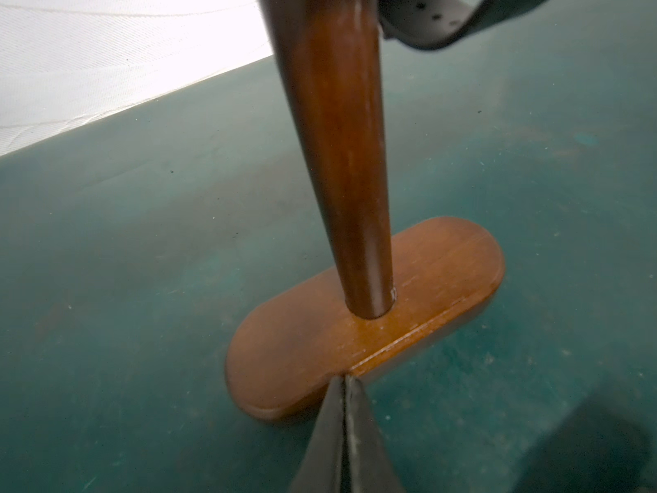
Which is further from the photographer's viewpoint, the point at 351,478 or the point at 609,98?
the point at 609,98

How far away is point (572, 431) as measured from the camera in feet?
0.28

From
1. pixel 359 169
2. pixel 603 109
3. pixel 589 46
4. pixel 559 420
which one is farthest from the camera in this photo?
pixel 589 46

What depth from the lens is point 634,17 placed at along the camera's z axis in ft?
0.81

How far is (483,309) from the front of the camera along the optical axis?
0.365 ft

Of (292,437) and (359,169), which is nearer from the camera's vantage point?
(359,169)

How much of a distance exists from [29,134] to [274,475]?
17.03 inches

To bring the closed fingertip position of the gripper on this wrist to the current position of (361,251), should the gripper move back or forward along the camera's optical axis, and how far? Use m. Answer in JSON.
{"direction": "back", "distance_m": 0.018}

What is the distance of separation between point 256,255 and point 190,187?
0.312ft

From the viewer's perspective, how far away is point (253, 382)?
104mm

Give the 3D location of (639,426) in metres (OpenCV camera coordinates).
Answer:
(0.099, 0.053, 0.083)

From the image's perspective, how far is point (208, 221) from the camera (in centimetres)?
18.6

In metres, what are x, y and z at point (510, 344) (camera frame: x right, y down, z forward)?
(0.071, 0.036, 0.104)

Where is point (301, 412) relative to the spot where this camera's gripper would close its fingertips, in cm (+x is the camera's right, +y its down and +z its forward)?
(-1.6, 0.7, 0.4)

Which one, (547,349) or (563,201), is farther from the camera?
(563,201)

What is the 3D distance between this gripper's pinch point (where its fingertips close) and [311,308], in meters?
0.03

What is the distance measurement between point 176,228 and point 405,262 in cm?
15.1

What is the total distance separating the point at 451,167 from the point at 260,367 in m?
0.15

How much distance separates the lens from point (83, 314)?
0.524 ft

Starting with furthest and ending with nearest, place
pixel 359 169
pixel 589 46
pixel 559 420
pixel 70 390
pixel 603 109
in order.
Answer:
pixel 589 46 → pixel 603 109 → pixel 70 390 → pixel 559 420 → pixel 359 169

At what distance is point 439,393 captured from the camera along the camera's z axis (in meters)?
0.10

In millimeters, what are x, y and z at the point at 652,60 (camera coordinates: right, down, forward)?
(256, -138, 198)

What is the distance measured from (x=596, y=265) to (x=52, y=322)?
0.27 m

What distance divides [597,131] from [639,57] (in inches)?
4.57

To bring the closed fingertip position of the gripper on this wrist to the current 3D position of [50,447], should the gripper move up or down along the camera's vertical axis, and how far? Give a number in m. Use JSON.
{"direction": "down", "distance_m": 0.028}

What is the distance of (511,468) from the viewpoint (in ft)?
0.28

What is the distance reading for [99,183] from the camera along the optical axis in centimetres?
24.5
